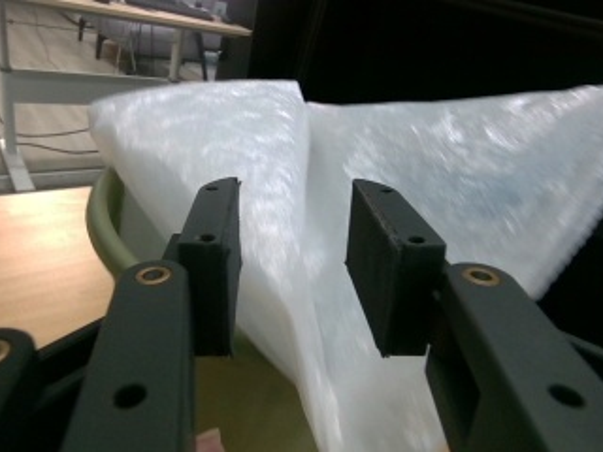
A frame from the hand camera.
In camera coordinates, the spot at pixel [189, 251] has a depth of 8 cm.
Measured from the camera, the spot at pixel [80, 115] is 230 cm away.
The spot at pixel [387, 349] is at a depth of 9 cm.
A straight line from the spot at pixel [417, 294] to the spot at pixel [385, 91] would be 152 cm long.
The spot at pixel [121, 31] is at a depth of 298 cm.
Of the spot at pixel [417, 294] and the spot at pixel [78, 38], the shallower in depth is the spot at pixel [417, 294].
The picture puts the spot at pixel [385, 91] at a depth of 149 cm.
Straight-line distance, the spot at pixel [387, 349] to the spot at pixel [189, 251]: 5 cm.
